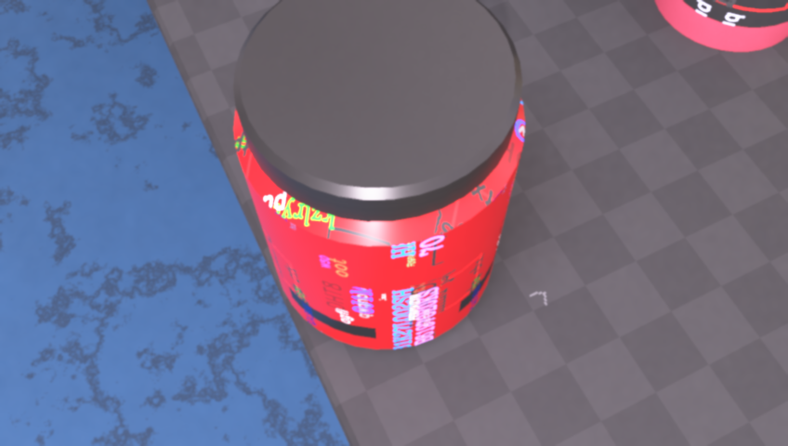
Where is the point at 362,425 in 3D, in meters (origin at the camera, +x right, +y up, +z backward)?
(-0.010, -0.068, -0.263)

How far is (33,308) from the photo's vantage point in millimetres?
1063

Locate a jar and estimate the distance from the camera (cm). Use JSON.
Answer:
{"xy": [380, 158], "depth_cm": 18.6}

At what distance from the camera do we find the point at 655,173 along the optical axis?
308mm

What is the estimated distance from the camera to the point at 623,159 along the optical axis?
311 millimetres

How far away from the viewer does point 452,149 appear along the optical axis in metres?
0.187

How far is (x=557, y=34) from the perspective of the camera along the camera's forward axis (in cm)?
34.1

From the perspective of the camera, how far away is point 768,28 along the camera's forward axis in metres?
0.324

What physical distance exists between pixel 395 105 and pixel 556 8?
0.601 feet

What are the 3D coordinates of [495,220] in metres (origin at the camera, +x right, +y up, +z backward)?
(0.029, 0.001, -0.222)

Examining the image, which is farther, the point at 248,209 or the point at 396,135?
the point at 248,209

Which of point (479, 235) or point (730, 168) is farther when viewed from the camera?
point (730, 168)

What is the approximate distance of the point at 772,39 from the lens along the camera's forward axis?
333mm

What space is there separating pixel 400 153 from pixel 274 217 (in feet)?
0.138

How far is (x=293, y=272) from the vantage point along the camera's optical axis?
0.237 meters

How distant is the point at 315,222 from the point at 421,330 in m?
0.075

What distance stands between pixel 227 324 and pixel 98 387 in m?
0.180

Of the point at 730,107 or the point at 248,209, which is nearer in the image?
the point at 248,209
